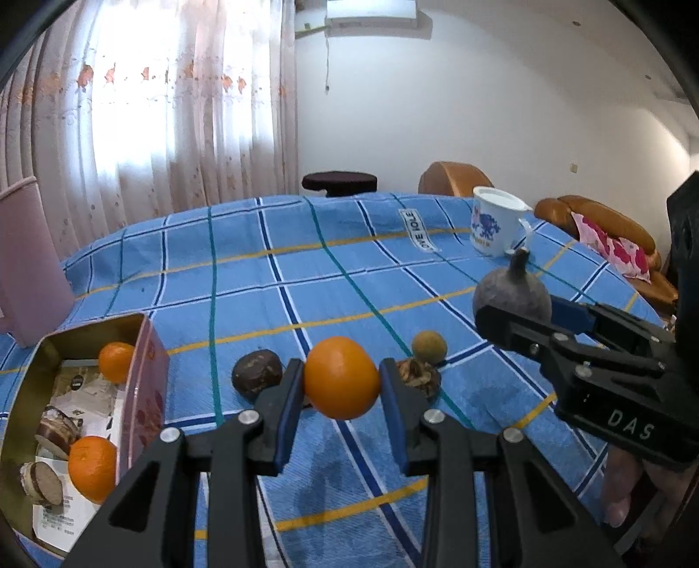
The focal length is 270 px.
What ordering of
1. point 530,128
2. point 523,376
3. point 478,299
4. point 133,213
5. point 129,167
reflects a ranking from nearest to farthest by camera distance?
point 478,299
point 523,376
point 129,167
point 133,213
point 530,128

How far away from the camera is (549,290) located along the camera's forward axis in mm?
298

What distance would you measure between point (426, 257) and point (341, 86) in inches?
94.37

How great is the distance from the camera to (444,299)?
0.274 metres

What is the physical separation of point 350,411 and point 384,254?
286 mm

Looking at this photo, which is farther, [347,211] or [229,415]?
[347,211]

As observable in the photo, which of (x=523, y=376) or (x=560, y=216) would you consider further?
(x=560, y=216)

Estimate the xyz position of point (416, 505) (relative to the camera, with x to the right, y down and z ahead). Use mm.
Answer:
(42, 114, 111)

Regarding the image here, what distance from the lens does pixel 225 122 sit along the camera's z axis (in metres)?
1.247

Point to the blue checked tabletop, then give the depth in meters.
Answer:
(306, 280), 0.304 meters

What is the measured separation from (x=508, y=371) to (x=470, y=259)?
22.6 cm

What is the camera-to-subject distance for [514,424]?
0.484 feet

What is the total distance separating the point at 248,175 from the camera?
1.651 metres

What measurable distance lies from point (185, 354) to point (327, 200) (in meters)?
0.300

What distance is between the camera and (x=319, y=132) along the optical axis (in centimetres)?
213.7

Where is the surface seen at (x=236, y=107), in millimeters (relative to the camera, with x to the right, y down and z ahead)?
(-680, -1239, 1302)

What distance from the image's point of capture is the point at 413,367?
17.1 centimetres

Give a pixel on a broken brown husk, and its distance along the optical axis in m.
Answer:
(416,378), 0.165 m

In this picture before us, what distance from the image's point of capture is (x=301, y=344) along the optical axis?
218 mm
